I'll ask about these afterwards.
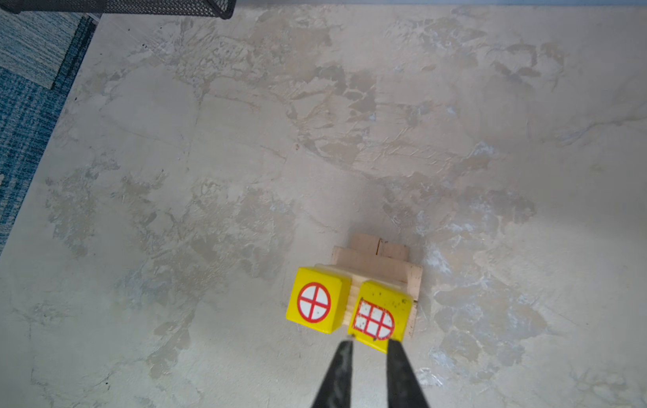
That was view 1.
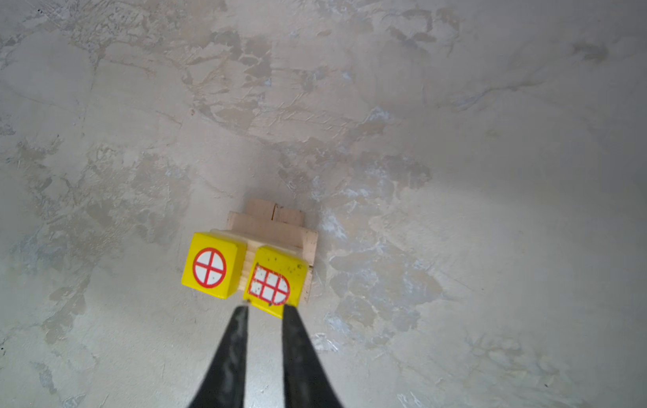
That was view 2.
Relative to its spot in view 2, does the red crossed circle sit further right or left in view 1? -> right
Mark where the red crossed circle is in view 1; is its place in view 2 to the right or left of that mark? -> left
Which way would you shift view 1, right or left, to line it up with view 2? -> left
